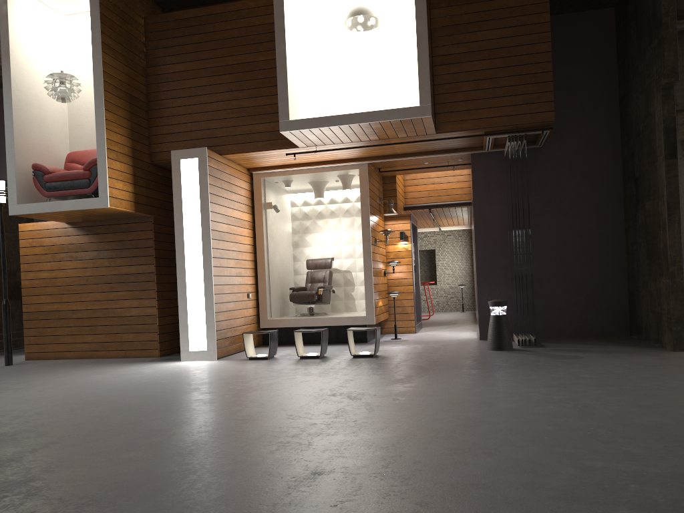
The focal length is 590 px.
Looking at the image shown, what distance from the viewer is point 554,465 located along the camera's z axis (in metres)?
3.10

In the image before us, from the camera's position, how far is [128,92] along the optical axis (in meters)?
8.76

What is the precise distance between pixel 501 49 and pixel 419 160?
7.98 feet

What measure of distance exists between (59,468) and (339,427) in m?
1.78

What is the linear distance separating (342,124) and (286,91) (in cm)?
89

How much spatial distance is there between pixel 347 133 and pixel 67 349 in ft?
18.7

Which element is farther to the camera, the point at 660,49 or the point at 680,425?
the point at 660,49

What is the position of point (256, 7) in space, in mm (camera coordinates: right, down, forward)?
(-1288, -4187, 8876)

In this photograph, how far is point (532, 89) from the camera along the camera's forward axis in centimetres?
804

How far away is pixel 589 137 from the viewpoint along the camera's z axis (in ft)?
30.2

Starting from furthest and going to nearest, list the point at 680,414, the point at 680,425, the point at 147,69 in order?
the point at 147,69 > the point at 680,414 > the point at 680,425

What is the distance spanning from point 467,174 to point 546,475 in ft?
33.7

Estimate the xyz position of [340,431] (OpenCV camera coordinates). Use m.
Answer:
(-0.01, 0.99, 4.02)

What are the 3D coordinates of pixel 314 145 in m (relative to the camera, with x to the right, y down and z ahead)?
(-0.40, -2.07, 8.73)

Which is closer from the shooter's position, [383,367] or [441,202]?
[383,367]

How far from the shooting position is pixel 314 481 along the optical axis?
3012mm

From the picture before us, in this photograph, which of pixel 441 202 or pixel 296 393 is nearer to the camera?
pixel 296 393

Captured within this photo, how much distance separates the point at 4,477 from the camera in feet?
11.0

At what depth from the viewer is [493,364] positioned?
6.83 metres

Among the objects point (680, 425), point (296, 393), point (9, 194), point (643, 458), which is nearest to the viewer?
point (643, 458)

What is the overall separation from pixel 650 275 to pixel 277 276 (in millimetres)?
6058

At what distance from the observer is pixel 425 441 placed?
3.67 m

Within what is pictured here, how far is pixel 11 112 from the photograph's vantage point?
8461 millimetres
